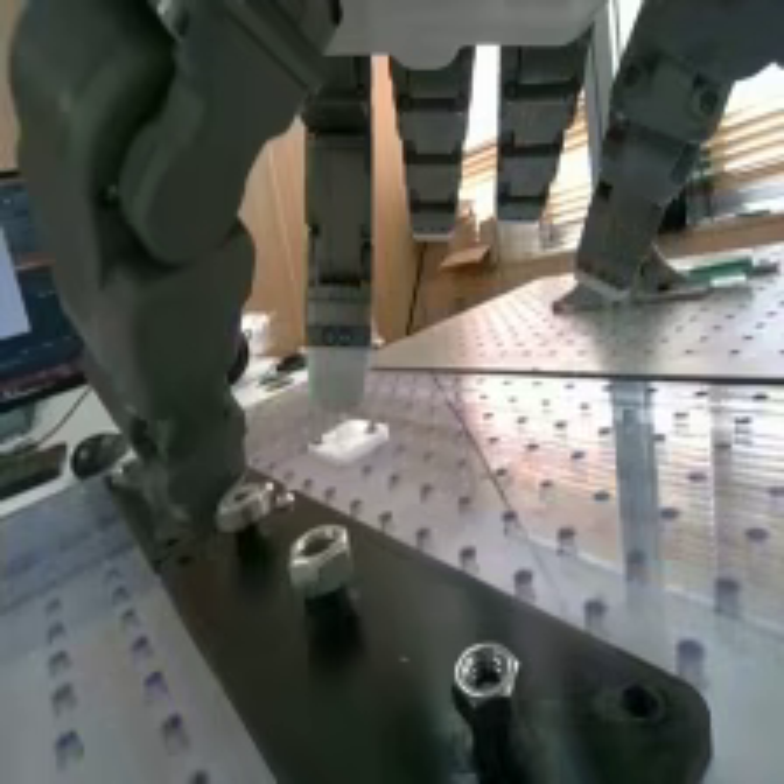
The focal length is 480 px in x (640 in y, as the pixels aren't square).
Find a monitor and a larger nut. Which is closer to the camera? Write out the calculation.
Monitor: pixel (40, 348), depth ≈ 89.4 cm
Larger nut: pixel (320, 565), depth ≈ 14.2 cm
Compare the depths: 14.2 < 89.4
Answer: larger nut
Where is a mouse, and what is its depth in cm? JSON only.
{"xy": [96, 453], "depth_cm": 68.7}
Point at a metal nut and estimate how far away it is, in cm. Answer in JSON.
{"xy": [484, 670], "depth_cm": 10.0}
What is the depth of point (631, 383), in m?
0.28
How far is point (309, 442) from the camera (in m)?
0.34
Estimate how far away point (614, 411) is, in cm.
24.9
